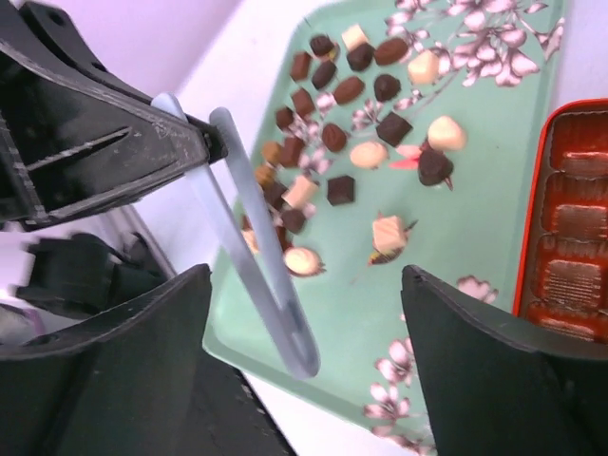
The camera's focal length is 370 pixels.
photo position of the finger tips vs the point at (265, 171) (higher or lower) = lower
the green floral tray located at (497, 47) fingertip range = 322 mm
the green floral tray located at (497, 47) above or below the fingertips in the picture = above
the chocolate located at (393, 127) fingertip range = 253 mm
